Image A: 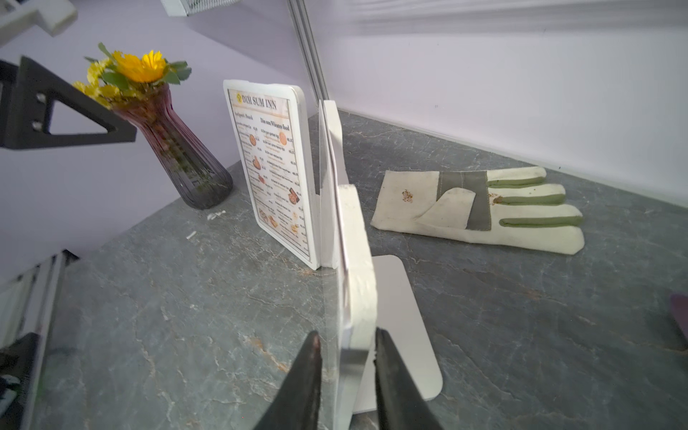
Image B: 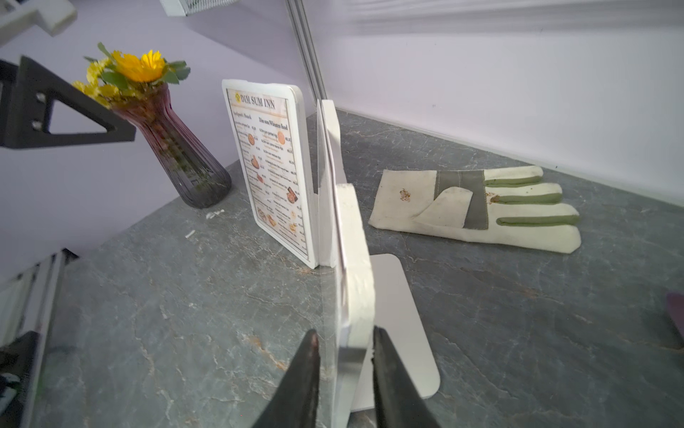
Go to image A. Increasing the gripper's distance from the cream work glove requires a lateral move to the left.
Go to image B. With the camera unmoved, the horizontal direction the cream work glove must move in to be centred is left.
